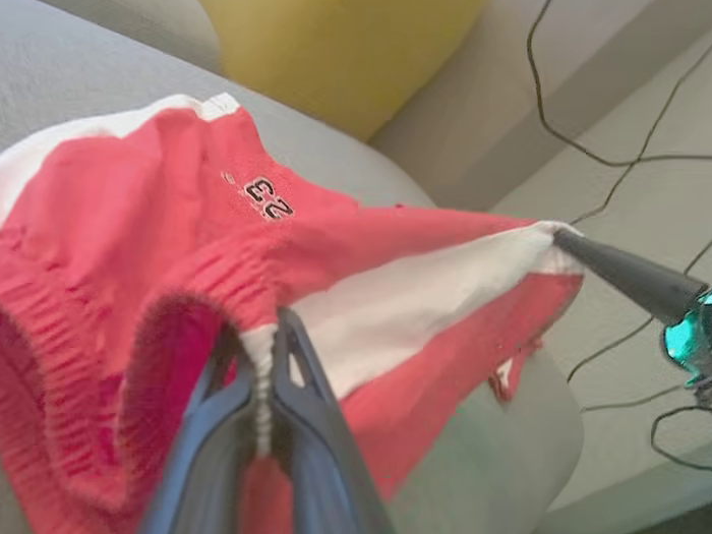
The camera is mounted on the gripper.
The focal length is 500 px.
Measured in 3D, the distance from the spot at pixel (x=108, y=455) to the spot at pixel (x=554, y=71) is 85.8 cm.
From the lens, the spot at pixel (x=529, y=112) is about 83.6 cm away.
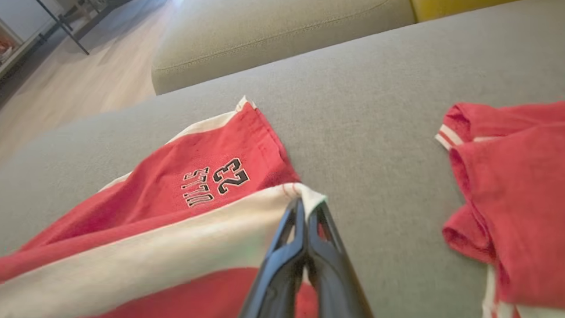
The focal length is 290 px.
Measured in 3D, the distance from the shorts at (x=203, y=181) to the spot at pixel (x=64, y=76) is 216.5 cm.
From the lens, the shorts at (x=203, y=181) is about 28.2 cm away.
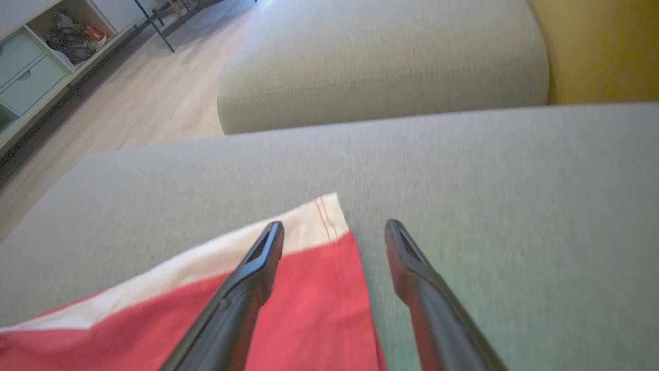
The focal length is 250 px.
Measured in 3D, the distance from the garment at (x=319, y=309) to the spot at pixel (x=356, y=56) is 37.2 cm.
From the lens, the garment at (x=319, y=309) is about 14.9 cm away.
